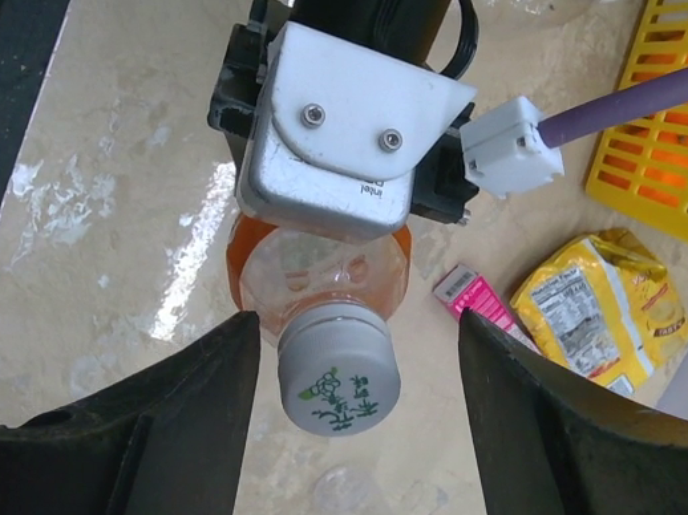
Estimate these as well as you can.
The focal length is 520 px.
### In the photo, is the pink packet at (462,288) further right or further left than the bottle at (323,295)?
Right

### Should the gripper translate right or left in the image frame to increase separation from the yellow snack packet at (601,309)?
Left

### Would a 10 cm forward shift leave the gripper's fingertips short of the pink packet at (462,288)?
Yes

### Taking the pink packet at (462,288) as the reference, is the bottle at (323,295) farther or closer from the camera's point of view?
Closer

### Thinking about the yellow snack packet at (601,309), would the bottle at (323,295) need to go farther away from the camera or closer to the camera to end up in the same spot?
Farther

